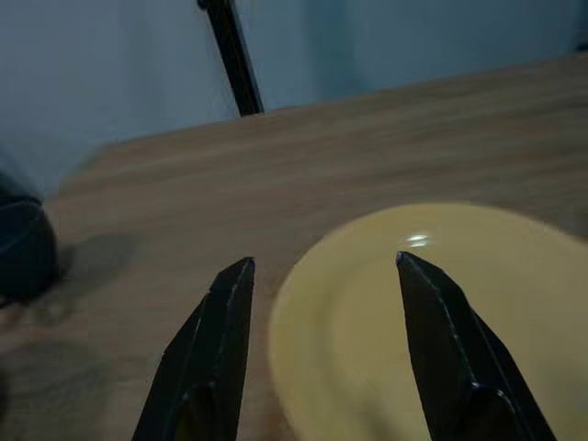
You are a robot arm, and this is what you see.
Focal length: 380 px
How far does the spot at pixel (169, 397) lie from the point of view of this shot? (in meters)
0.062 m
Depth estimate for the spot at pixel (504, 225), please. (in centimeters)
26.9 cm
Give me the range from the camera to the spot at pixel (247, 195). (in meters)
0.404 m
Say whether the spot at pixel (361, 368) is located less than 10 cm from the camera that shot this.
no
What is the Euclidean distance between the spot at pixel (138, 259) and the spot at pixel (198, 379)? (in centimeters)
31.5 cm
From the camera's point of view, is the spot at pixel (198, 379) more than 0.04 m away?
yes
